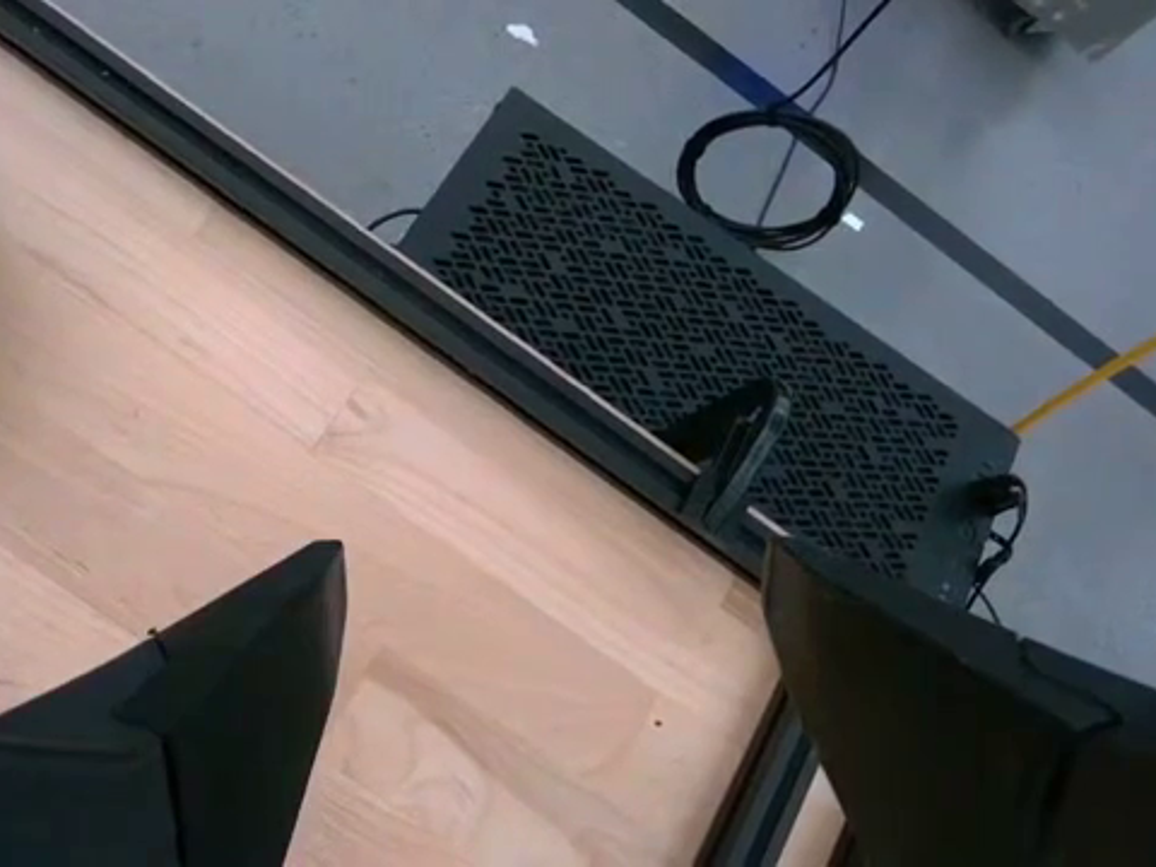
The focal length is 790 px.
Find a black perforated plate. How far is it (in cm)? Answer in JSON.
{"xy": [574, 251], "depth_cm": 70.3}
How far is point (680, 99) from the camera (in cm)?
145.6
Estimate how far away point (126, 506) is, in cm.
30.8
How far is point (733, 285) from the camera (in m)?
0.731
